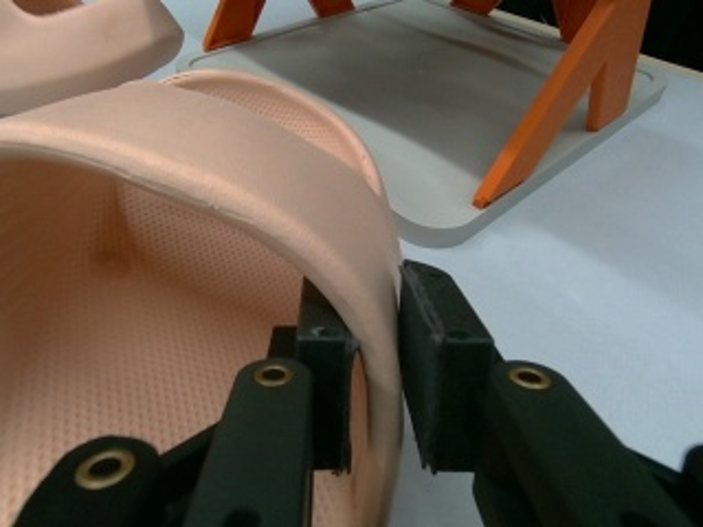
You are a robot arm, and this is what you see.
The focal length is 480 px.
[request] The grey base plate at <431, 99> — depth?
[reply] Seen from the camera, the grey base plate at <431, 99> lies at a depth of 0.302m.
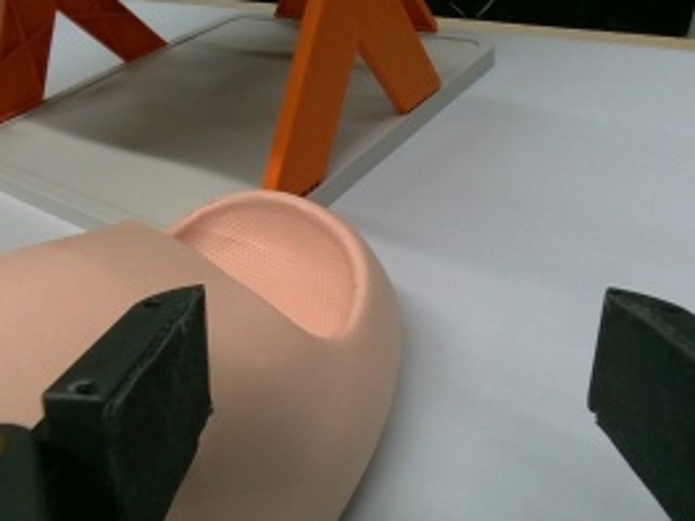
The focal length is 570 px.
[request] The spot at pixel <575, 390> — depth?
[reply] Seen from the camera, the spot at pixel <575, 390> lies at a depth of 0.170m.
